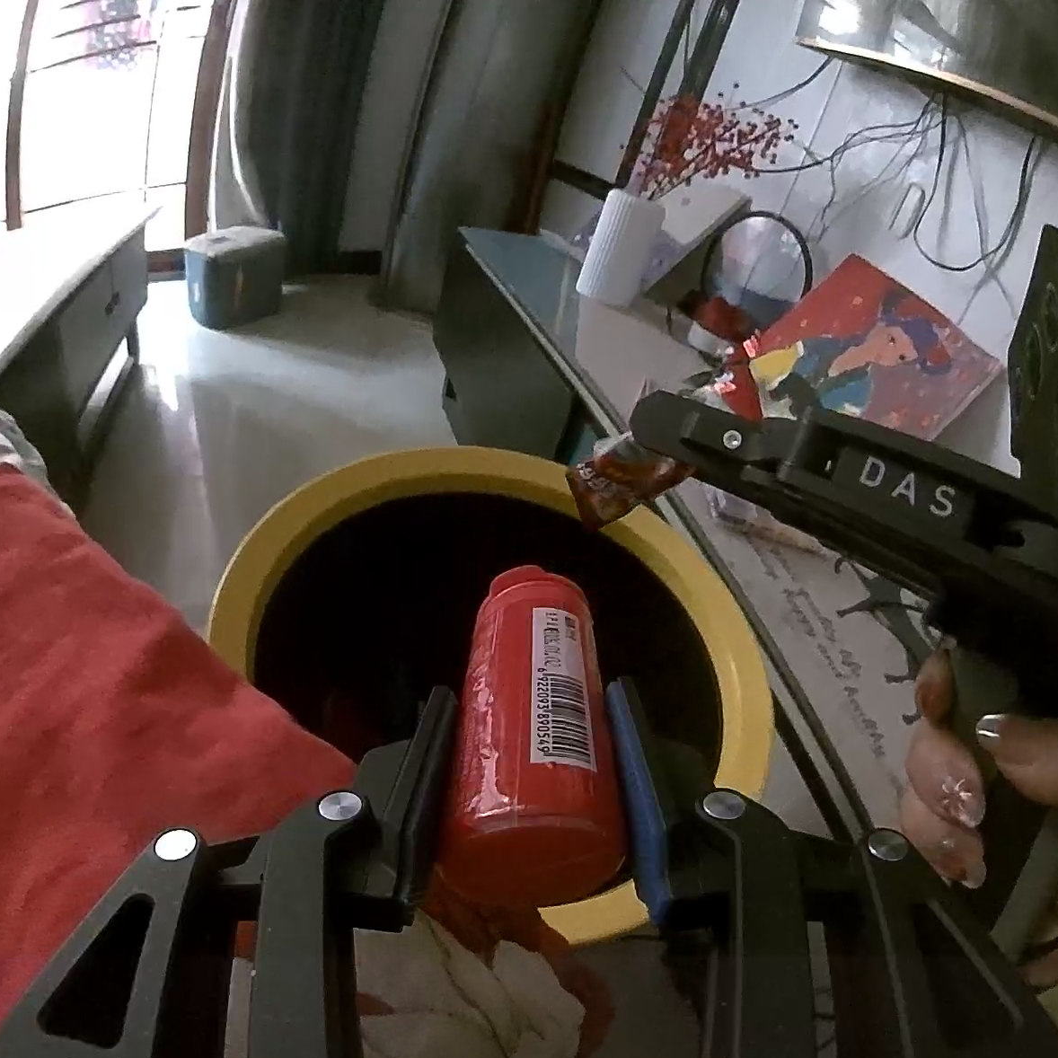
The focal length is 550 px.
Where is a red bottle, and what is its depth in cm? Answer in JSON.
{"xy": [533, 833], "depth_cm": 7.9}
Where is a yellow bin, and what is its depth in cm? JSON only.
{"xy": [348, 602], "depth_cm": 31.5}
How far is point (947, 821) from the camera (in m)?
0.097
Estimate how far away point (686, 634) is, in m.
0.311
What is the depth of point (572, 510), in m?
0.337
